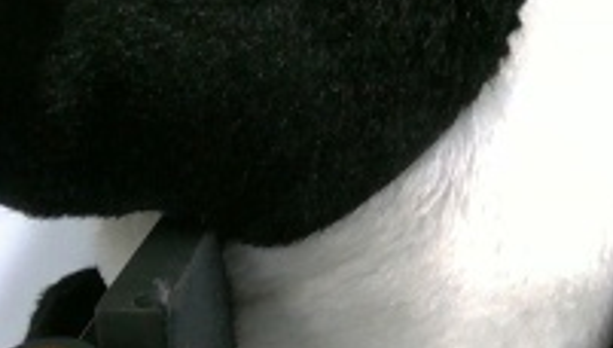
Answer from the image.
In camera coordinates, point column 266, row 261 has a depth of eight centimetres.
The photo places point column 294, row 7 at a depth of six centimetres.
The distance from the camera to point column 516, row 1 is seven centimetres.
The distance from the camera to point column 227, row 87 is six centimetres.
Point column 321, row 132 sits seven centimetres from the camera.
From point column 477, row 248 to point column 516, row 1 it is three centimetres.
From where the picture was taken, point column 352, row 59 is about seven centimetres away.
